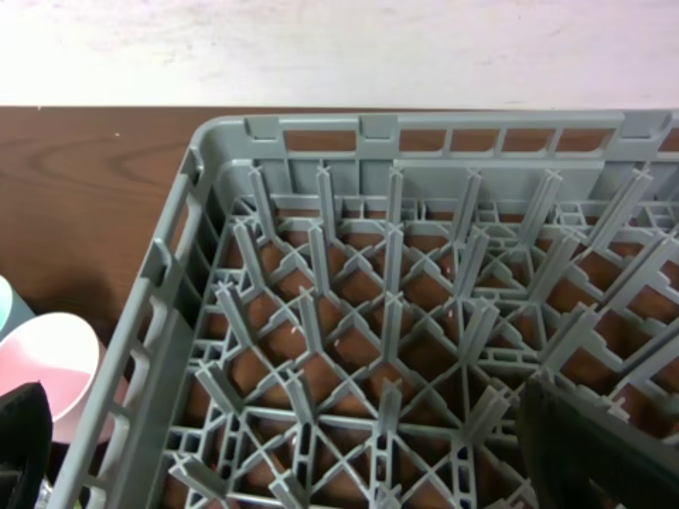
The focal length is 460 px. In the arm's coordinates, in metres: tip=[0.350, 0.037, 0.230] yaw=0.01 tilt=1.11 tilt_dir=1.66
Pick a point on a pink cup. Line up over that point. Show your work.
Pink cup: pixel (51, 352)
Spot straight below the gripper: below the image
Offset right in the image ≈ -0.175 m
Offset up in the image ≈ 0.100 m
Image right, in the arm's axes = (cos(yaw), sin(yaw)) = (cos(0.01), sin(0.01)) = (1.000, 0.010)
Image up, in the arm's axes = (-sin(yaw), cos(yaw)) = (-0.010, 1.000)
Move = offset right * image right + offset up * image up = -0.175 * (1.000, 0.010) + 0.100 * (-0.010, 1.000) = (-0.176, 0.098) m
Goal = tip + move = (0.350, 0.037) + (-0.176, 0.098) = (0.174, 0.135) m
Distance to move = sqrt((-0.176)^2 + 0.098^2) = 0.201 m
Lined up before the move (within 0.02 m)? 0.201 >= 0.02, so no
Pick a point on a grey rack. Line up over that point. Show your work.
Grey rack: pixel (509, 200)
Spot straight below the gripper: below the image
Offset right in the image ≈ 0.161 m
Offset up in the image ≈ 0.247 m
Image right, in the arm's axes = (cos(yaw), sin(yaw)) = (cos(0.01), sin(0.01)) = (1.000, 0.010)
Image up, in the arm's axes = (-sin(yaw), cos(yaw)) = (-0.010, 1.000)
Move = offset right * image right + offset up * image up = 0.161 * (1.000, 0.010) + 0.247 * (-0.010, 1.000) = (0.159, 0.249) m
Goal = tip + move = (0.350, 0.037) + (0.159, 0.249) = (0.509, 0.286) m
Distance to move = sqrt(0.159^2 + 0.249^2) = 0.295 m
Lined up before the move (within 0.02 m)? 0.295 >= 0.02, so no
